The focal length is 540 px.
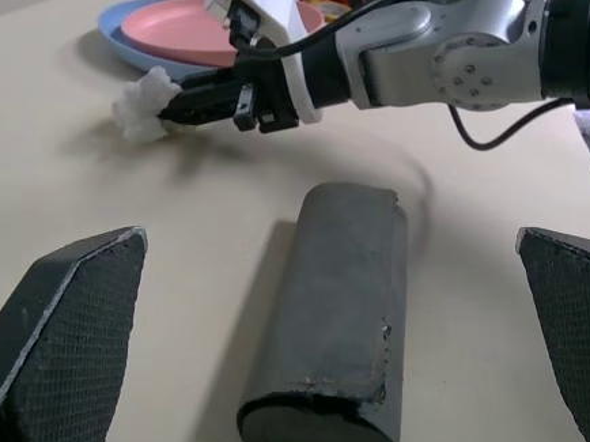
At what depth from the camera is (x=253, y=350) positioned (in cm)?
24.7

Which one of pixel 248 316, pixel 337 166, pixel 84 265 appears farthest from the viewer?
pixel 337 166

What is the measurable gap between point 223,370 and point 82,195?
0.155m

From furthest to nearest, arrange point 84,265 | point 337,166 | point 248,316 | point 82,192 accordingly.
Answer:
1. point 337,166
2. point 82,192
3. point 248,316
4. point 84,265

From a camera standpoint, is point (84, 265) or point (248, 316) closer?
point (84, 265)

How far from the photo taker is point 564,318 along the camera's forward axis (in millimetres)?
88

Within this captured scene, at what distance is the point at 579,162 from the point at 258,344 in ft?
1.251

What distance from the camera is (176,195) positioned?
337mm

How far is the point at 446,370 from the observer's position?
0.834 ft

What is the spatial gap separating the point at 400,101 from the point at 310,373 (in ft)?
0.666

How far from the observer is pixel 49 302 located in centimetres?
6.8

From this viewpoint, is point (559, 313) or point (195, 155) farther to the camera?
point (195, 155)

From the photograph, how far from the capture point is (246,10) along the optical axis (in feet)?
1.021

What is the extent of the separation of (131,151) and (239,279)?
14.6 cm

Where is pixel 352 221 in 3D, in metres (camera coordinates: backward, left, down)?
(-0.292, -0.031, 0.000)

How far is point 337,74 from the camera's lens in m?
0.341

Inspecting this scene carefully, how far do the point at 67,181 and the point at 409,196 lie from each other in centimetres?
22.9

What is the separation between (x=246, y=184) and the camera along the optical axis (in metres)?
0.360

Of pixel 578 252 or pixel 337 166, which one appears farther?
pixel 337 166

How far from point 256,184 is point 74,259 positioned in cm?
28.7

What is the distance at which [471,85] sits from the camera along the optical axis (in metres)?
0.309

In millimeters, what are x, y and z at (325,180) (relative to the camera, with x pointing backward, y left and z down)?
(-382, -21, -29)

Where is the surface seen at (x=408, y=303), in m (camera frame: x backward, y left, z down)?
(-0.289, -0.060, 0.044)
